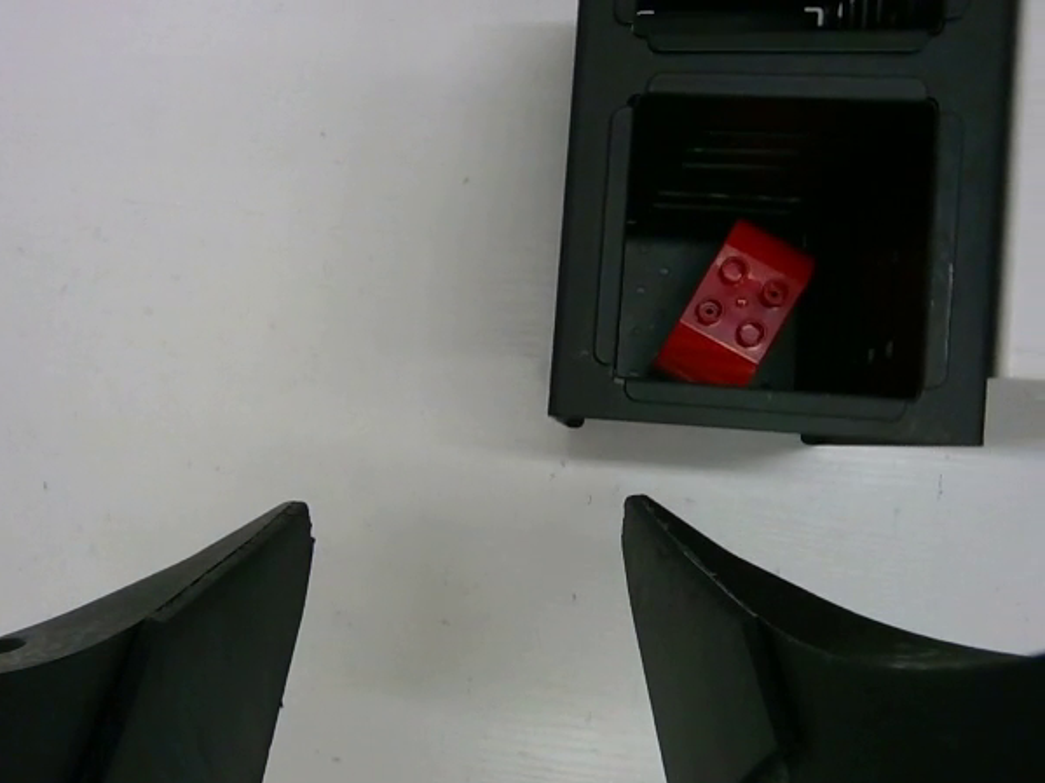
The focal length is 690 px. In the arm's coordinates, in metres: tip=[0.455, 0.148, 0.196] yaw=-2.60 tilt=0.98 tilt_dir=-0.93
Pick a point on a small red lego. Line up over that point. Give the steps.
Small red lego: at (756, 279)
Spot straight below the gripper: (536, 501)
Gap right in the image ≈ 0.085 m
Gap up in the image ≈ 0.077 m
Image right, in the arm's axes = (cos(yaw), sin(yaw)) = (cos(-2.60), sin(-2.60)) = (-0.857, -0.516)
Image up, in the arm's axes = (-sin(yaw), cos(yaw)) = (0.516, -0.857)
Move = gap right · image right + gap up · image up = 0.085 · (-0.857, -0.516) + 0.077 · (0.516, -0.857) = (-0.033, -0.110) m
New position = tip + move = (0.455, 0.148) + (-0.033, -0.110) = (0.422, 0.038) m
Length of the move = √((-0.033)² + (-0.110)²) = 0.115 m
Lined up before moving (within 0.02 m)? 0.115 ≥ 0.02, so no
